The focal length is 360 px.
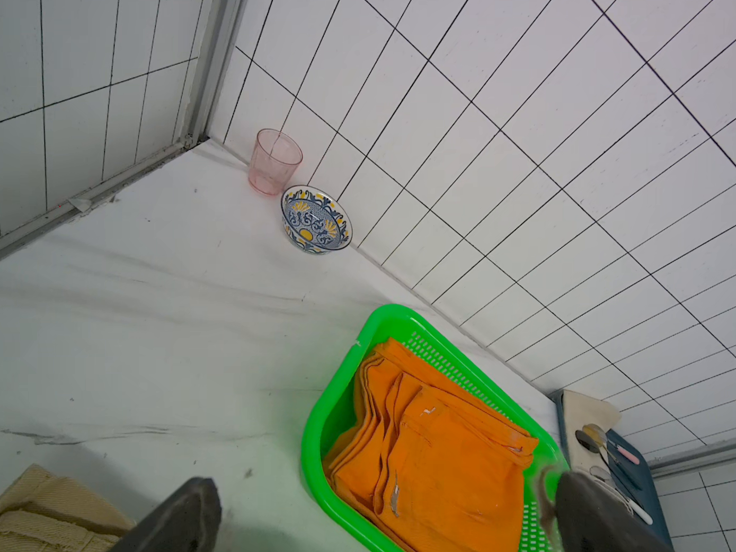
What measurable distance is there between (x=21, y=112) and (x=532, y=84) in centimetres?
56.2

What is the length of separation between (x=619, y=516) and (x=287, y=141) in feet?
1.998

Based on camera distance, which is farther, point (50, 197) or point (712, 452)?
point (712, 452)

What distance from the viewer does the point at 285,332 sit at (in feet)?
1.591

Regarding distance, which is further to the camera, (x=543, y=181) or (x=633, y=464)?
(x=633, y=464)

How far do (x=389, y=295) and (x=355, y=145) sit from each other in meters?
0.250

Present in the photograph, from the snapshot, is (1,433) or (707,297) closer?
(1,433)

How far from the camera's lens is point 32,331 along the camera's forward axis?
1.061 ft

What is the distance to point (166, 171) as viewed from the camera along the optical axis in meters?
0.518

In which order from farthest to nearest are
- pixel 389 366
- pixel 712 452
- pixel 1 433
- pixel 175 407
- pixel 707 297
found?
pixel 712 452
pixel 707 297
pixel 389 366
pixel 175 407
pixel 1 433

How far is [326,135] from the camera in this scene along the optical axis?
57.3 centimetres

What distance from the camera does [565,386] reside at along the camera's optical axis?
76.9cm

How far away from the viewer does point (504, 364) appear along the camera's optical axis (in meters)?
0.760

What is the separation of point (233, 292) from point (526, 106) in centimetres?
45.1

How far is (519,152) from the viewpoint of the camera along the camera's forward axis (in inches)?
20.11

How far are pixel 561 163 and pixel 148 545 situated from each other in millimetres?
570

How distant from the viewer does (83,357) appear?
336 mm

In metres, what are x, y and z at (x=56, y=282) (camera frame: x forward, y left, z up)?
(0.358, 0.316, -0.006)

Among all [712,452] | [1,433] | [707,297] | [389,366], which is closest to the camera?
[1,433]

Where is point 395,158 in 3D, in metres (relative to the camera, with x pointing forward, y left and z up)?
(0.564, -0.043, 0.172)

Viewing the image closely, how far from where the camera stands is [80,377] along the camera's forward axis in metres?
0.326

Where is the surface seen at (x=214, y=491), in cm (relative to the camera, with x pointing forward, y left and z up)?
(9.1, 4.0, -5.3)

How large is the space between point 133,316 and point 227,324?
9.9 centimetres
